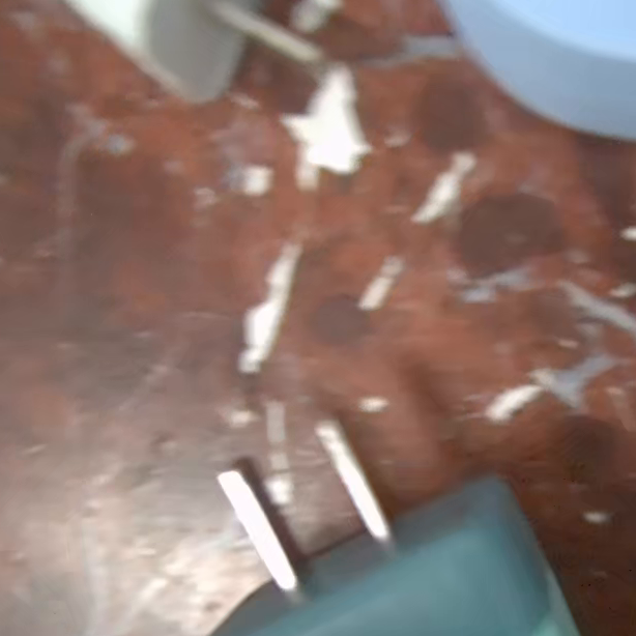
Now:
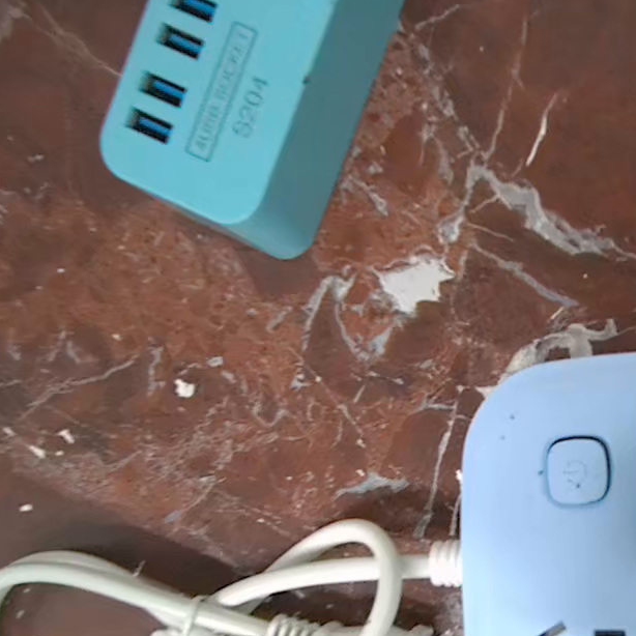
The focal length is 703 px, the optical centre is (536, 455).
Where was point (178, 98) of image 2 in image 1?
out of view
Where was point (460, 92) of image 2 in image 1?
out of view
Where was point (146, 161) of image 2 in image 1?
out of view
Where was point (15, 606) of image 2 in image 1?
out of view
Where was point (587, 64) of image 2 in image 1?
out of view
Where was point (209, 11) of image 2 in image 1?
out of view
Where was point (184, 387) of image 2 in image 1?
out of view
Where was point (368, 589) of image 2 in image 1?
out of view
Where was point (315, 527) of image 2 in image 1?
out of view
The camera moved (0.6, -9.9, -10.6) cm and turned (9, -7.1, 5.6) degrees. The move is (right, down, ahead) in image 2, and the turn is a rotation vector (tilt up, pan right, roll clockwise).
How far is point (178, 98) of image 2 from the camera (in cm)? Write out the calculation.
In image 1: out of view, so can't triangulate
Depth: about 18.6 cm
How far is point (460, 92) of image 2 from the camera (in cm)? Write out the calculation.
In image 1: out of view, so can't triangulate
Depth: about 20.6 cm
